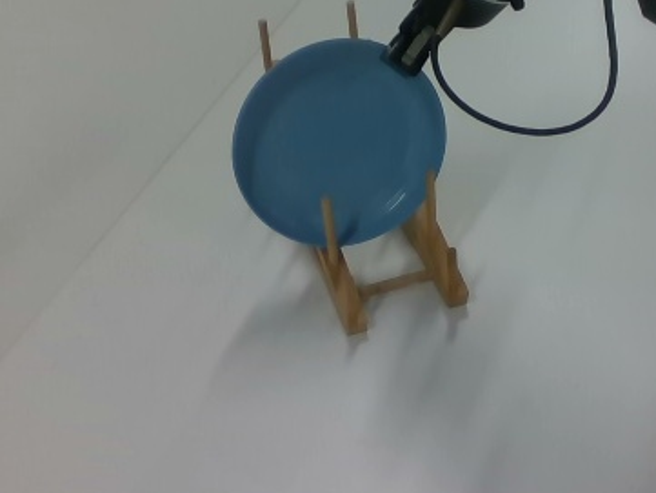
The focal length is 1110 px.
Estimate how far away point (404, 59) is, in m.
0.865
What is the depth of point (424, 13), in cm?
85.6
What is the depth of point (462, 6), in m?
0.824
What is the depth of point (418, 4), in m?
0.876
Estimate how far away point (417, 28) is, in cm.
86.1
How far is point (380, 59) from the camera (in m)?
0.965
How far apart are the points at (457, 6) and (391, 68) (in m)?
0.142
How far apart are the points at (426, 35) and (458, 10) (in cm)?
4.5
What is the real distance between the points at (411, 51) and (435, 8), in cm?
4.3
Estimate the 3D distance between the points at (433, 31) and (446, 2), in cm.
3.9
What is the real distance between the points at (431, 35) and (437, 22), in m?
0.016
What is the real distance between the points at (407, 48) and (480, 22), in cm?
6.0
